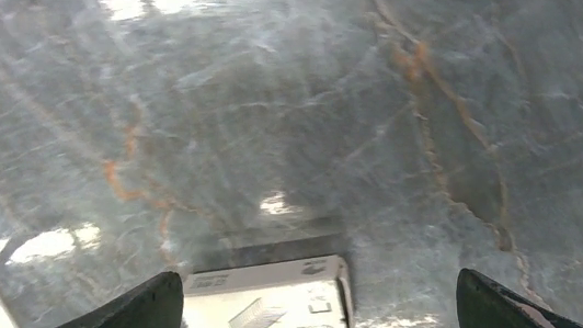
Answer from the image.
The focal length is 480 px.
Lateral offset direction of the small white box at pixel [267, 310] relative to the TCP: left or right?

Left.

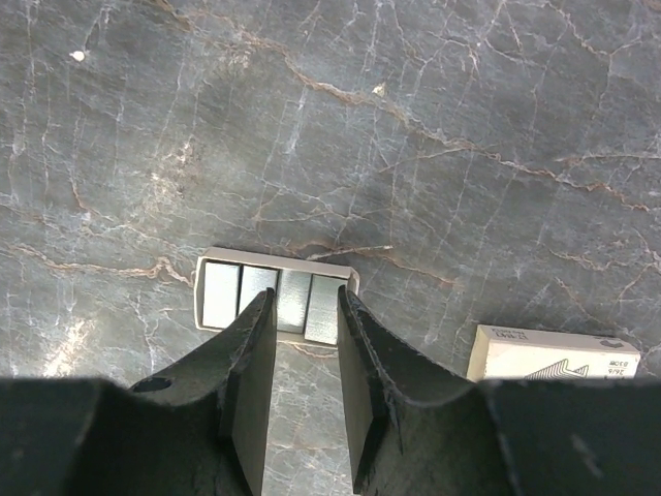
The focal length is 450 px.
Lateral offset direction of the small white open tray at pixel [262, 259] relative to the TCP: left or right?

Left.

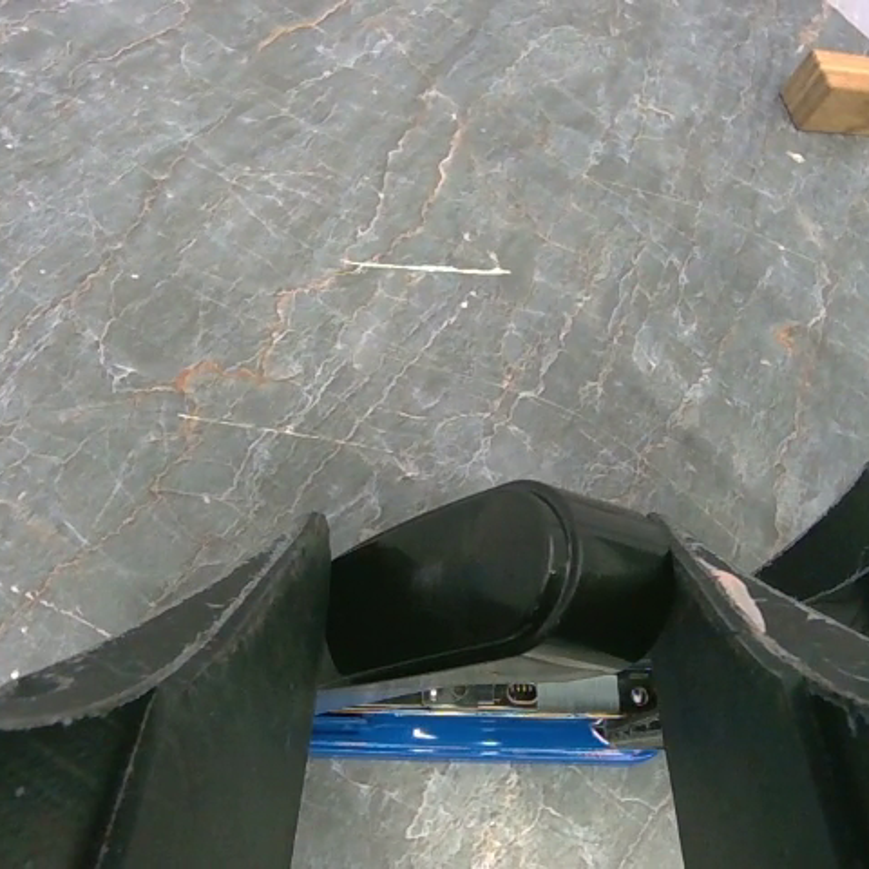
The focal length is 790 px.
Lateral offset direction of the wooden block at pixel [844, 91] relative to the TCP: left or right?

Right.

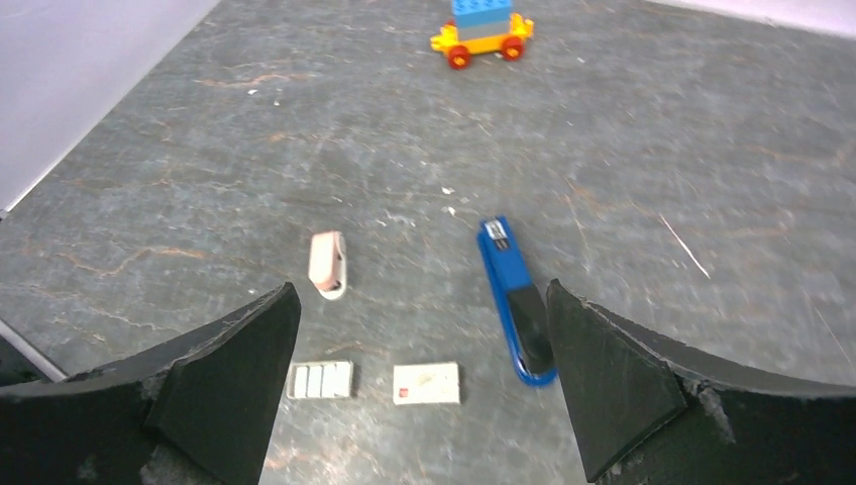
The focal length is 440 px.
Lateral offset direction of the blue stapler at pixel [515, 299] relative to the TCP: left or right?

Right.

